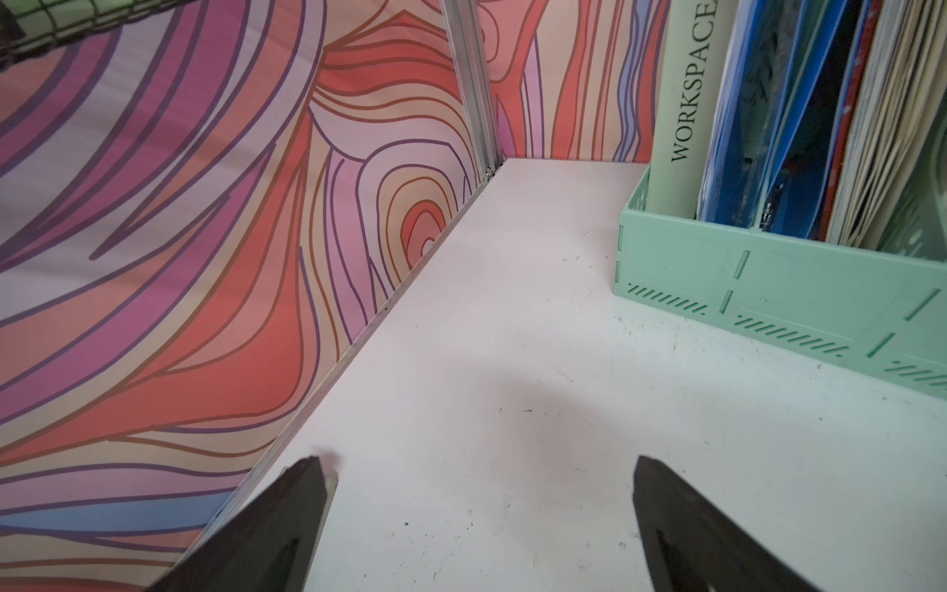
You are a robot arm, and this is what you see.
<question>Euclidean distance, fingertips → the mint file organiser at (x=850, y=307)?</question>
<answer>Distance is 24.7 cm.</answer>
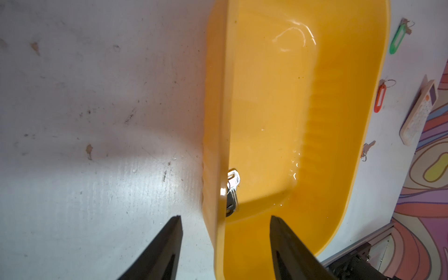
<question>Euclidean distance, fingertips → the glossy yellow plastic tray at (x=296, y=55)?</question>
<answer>Distance is 17.5 cm.</answer>
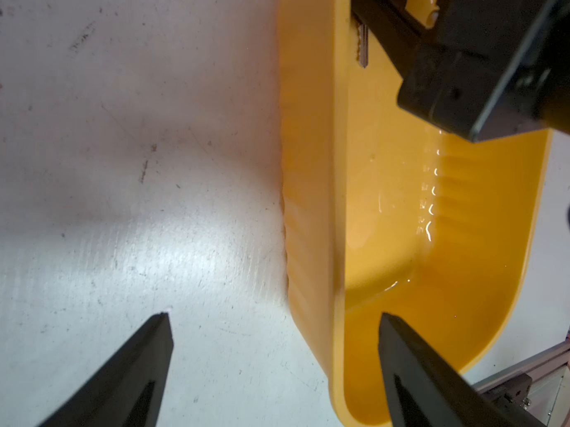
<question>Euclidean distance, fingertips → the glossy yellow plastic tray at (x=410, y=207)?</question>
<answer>Distance is 16.6 cm.</answer>
